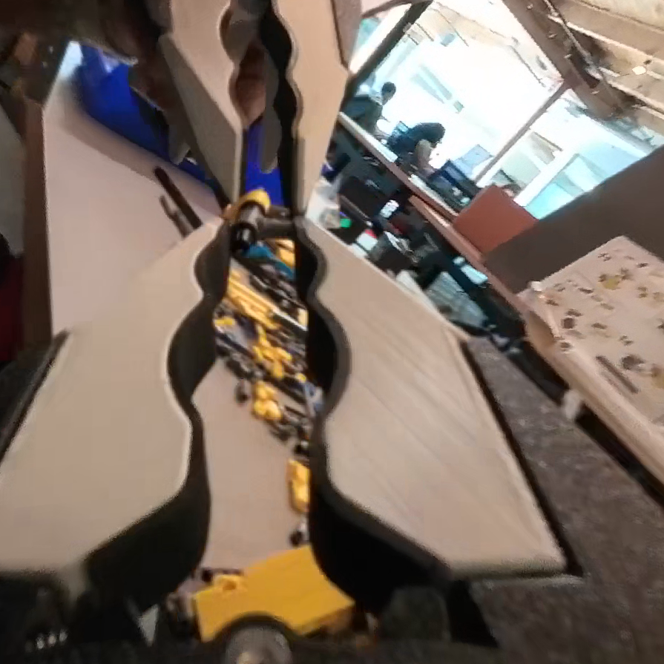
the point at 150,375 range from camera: 3.4 inches
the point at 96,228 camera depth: 16.6 inches
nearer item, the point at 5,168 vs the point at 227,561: The point at 227,561
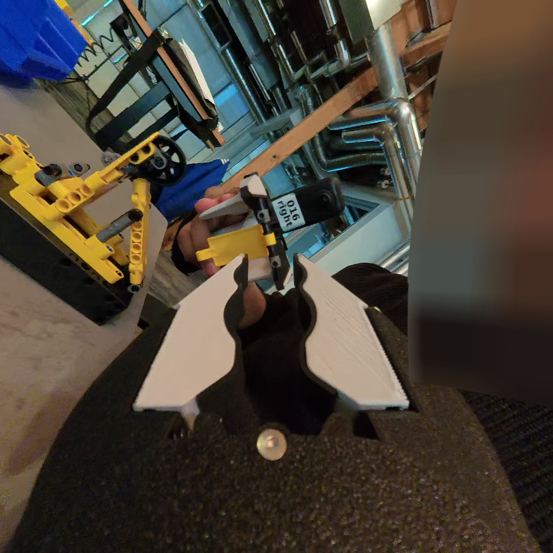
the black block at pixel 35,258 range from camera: 5.8 inches
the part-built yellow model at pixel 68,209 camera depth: 5.6 inches
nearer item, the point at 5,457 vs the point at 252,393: The point at 5,457
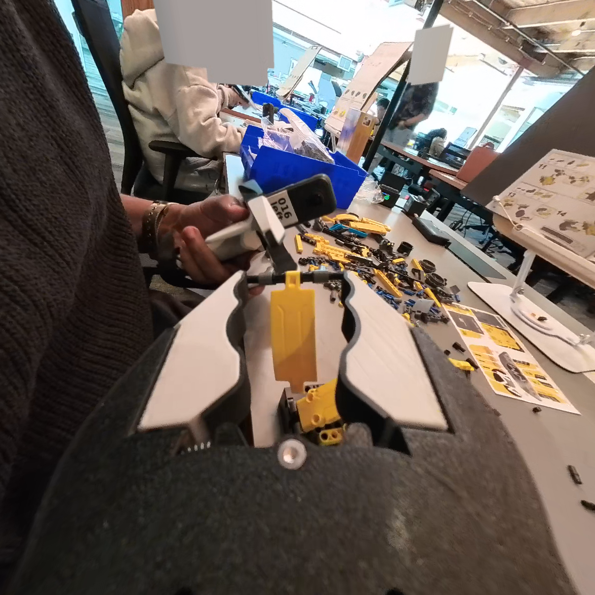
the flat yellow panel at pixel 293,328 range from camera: 5.2 inches
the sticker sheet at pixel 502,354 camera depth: 14.9 inches
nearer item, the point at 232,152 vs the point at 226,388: The point at 226,388
